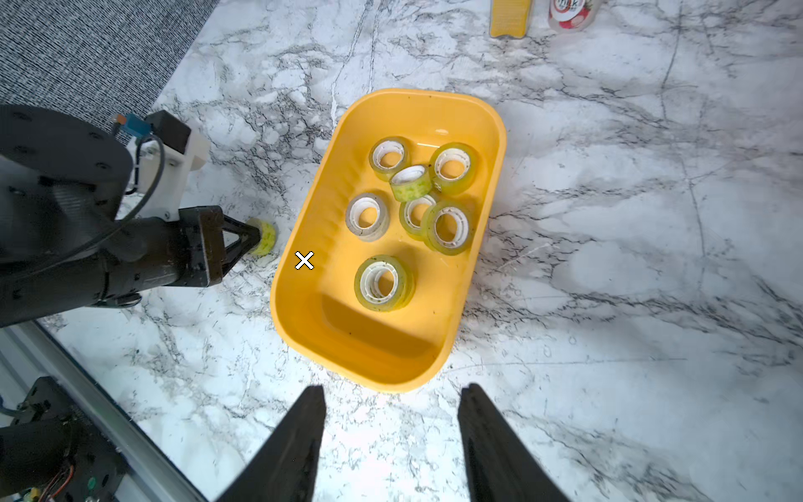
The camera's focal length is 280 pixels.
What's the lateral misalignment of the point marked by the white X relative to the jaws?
Left by 8.9 cm
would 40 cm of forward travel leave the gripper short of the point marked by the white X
No
